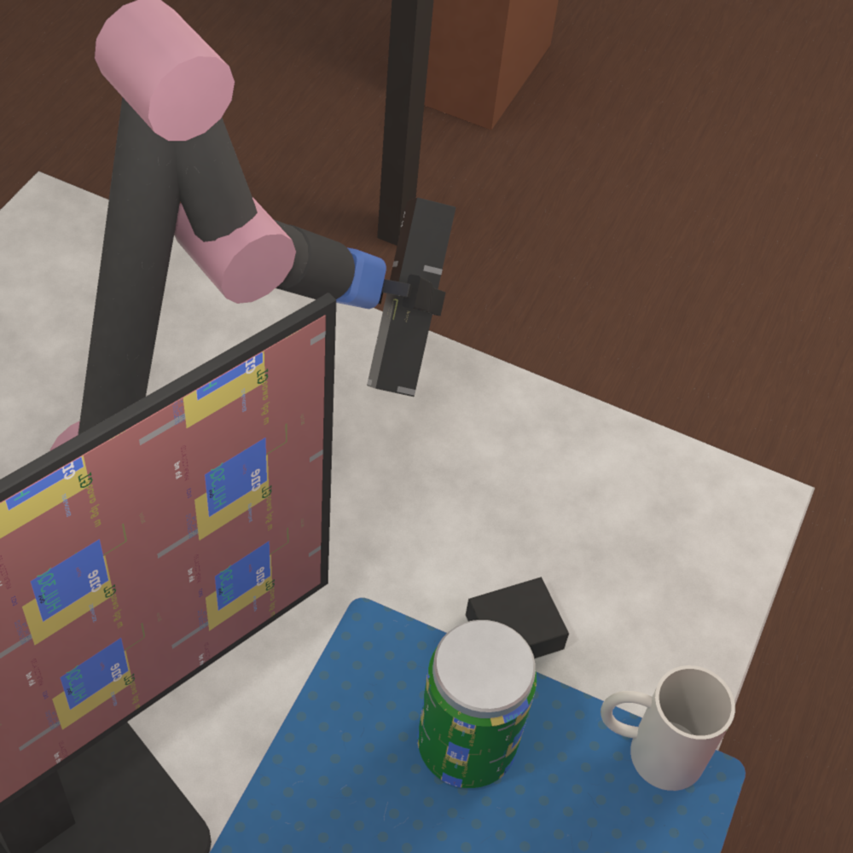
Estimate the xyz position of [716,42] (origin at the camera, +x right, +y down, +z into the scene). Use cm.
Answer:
(68.2, -90.2, 322.1)

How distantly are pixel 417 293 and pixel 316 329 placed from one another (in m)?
0.37

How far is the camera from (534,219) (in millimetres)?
2819

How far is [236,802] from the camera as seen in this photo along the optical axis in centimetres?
115.7

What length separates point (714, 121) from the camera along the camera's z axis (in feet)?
10.00

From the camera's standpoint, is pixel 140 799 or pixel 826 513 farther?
pixel 826 513

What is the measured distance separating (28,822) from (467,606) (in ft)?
1.39

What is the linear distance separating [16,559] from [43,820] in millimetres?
367

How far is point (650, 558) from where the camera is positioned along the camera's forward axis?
4.374ft

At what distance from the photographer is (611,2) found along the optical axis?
3.29 meters

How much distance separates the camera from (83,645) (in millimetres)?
920

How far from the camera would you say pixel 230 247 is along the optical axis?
39.99 inches

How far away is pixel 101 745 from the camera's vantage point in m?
1.17

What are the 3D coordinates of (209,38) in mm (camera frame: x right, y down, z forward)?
(-489, -874, 3094)

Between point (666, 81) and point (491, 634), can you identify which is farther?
point (666, 81)

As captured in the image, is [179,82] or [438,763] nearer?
[179,82]

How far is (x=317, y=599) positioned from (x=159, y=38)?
0.56 m
